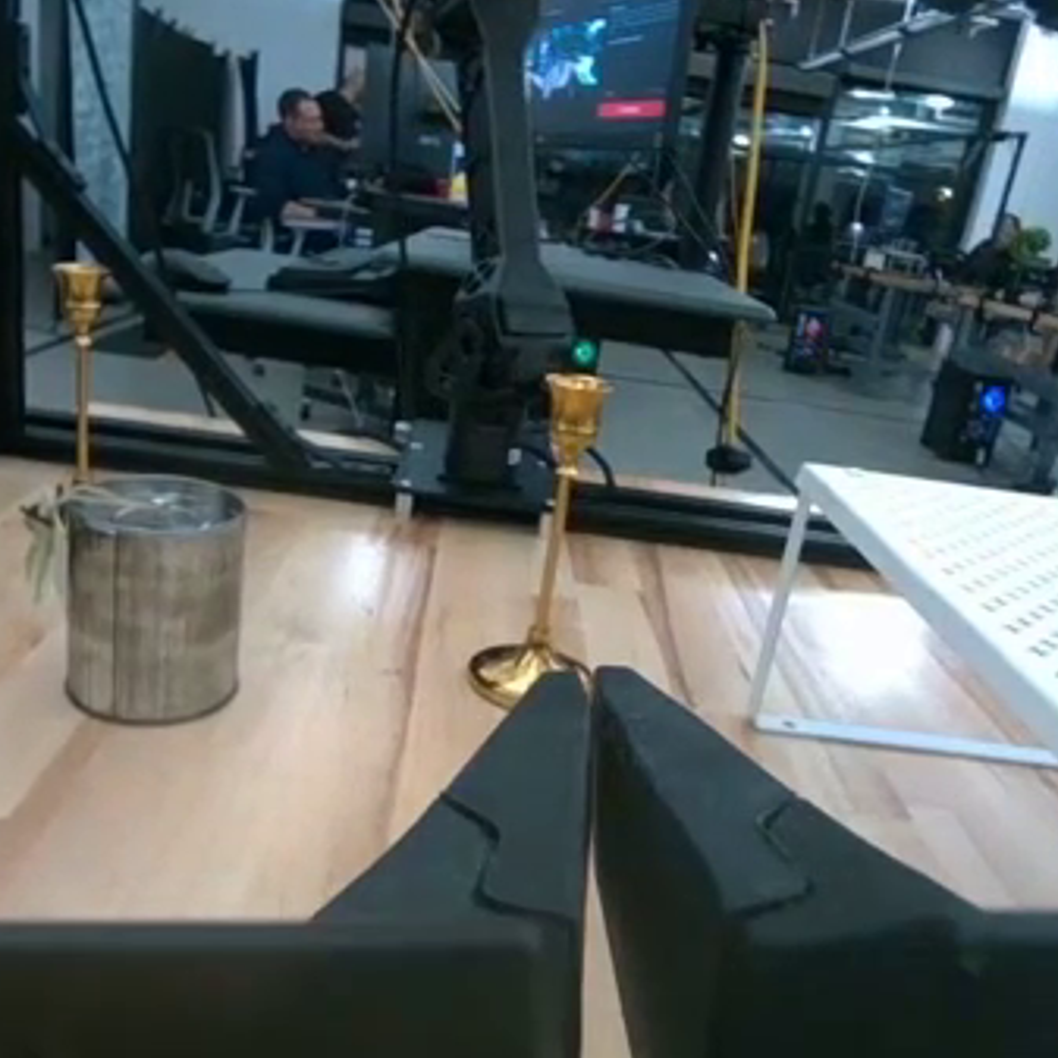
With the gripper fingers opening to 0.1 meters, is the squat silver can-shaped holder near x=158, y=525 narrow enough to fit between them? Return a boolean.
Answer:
true
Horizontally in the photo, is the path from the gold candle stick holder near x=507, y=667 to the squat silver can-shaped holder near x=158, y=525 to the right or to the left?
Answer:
left
